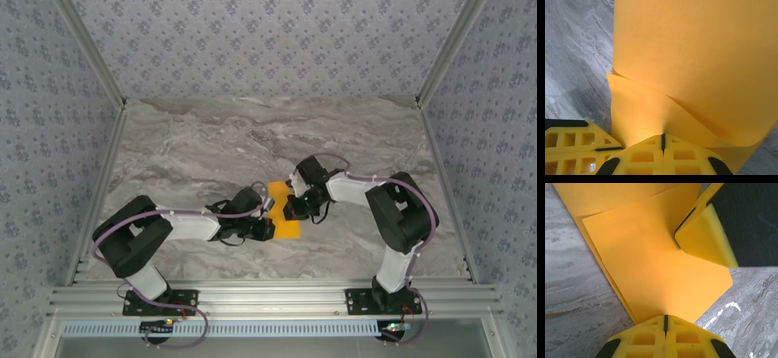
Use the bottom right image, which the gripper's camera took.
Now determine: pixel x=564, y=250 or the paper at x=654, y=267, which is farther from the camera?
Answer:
The paper at x=654, y=267.
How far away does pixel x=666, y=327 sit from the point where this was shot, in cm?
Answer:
That's 7.3 cm.
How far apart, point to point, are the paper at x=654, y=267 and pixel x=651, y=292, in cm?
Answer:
Looks like 1.6 cm.
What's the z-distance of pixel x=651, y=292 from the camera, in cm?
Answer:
Somewhere near 9.0 cm.
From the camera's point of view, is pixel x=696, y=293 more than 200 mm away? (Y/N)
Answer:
N
